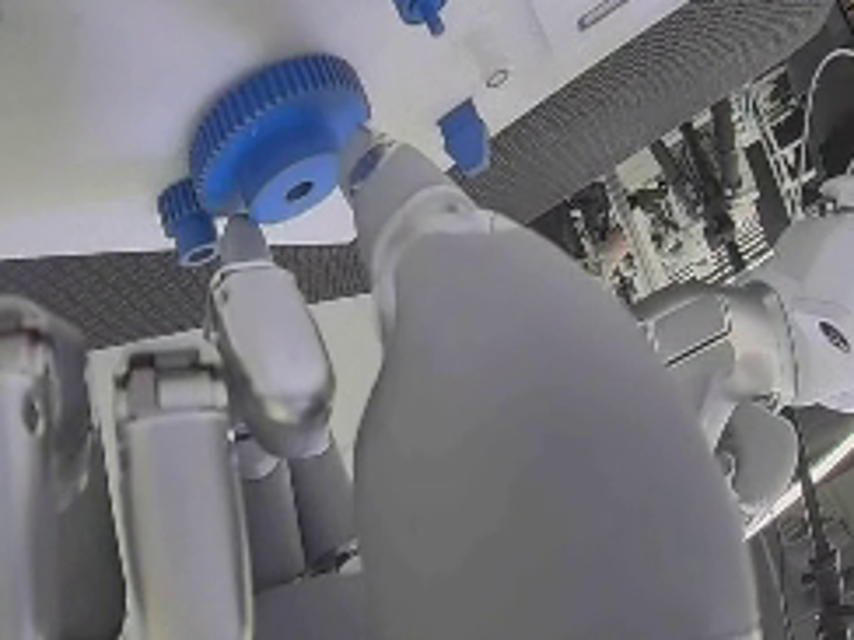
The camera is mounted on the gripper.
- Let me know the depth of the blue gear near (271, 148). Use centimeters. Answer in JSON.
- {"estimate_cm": 13.7}
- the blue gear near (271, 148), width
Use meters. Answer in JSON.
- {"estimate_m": 0.058}
